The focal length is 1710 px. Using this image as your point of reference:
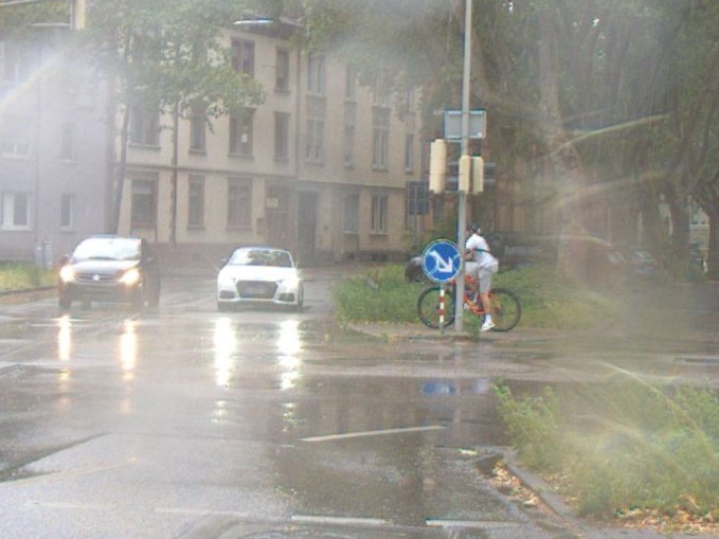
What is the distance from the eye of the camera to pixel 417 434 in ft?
91.2

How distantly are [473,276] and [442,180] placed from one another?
1.93m

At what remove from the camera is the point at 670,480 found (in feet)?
32.4

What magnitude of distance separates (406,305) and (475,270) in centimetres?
242

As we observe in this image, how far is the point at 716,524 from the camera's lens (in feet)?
30.5

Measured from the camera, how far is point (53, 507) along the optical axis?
896 cm

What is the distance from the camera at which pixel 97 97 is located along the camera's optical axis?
71.5m

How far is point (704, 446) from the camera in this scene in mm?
10859

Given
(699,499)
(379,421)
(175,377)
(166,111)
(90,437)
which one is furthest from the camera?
(166,111)

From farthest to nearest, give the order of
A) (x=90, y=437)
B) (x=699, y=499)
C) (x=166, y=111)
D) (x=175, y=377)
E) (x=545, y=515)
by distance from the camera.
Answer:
(x=166, y=111), (x=175, y=377), (x=90, y=437), (x=545, y=515), (x=699, y=499)

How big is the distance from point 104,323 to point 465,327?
8.42 meters

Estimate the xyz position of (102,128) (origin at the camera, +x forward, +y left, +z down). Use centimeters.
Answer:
(7193, 1093, -571)

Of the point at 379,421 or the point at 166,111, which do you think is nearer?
the point at 379,421

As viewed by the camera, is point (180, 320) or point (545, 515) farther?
point (180, 320)

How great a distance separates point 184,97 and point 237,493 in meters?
58.6

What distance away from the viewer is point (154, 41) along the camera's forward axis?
65.2 meters

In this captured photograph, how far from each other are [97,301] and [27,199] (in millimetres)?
30216

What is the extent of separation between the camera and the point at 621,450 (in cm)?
1092

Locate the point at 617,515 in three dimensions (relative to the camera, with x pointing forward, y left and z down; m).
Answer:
(9.37, -1.39, 1.26)

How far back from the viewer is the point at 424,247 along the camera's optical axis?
27.8 meters

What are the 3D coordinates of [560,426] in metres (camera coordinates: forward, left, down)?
(11.13, -1.28, 0.96)

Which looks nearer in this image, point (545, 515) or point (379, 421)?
point (545, 515)

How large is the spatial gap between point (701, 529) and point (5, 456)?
4257mm
